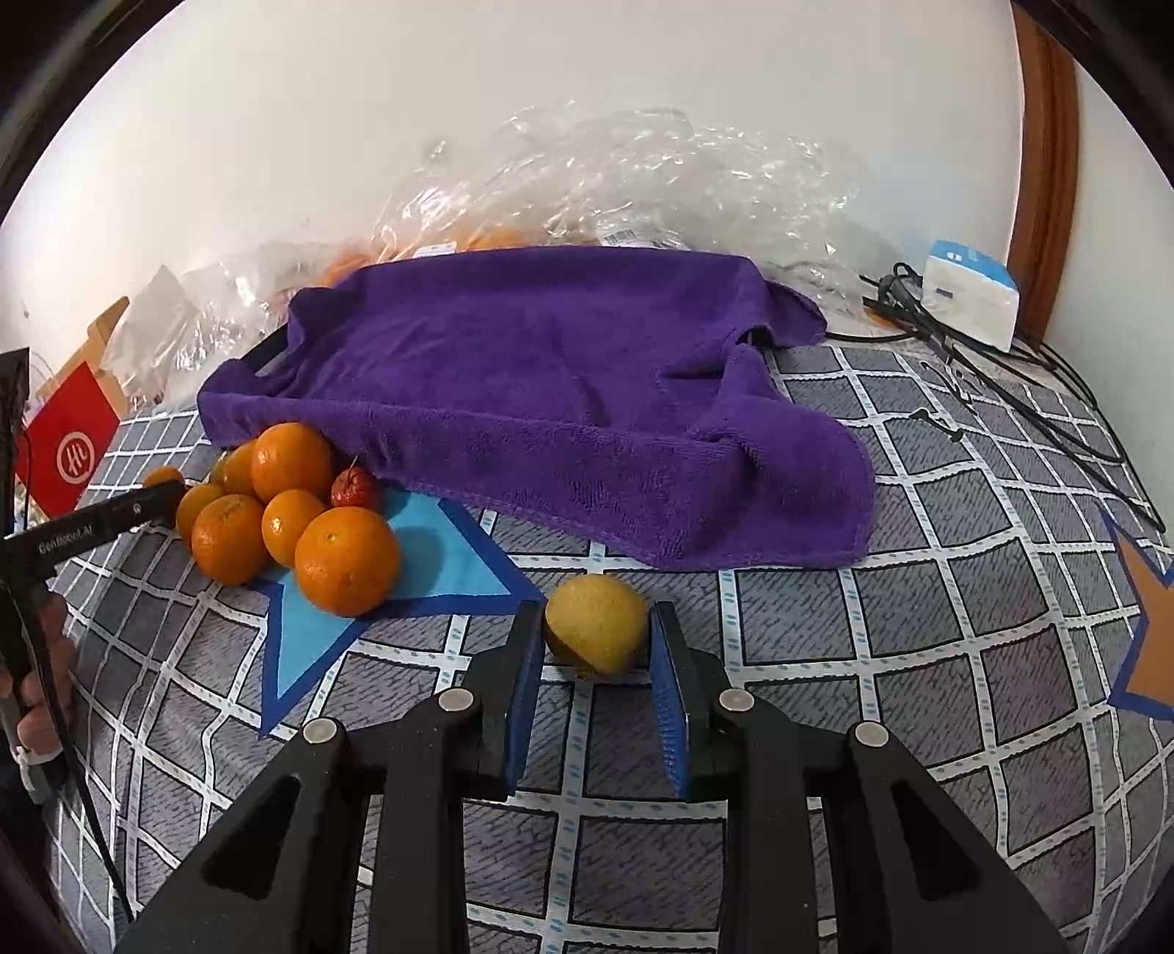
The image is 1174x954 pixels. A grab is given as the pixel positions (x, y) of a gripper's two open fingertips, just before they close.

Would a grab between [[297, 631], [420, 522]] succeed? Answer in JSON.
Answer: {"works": true}

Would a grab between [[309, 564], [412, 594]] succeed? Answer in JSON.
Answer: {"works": false, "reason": "blocked"}

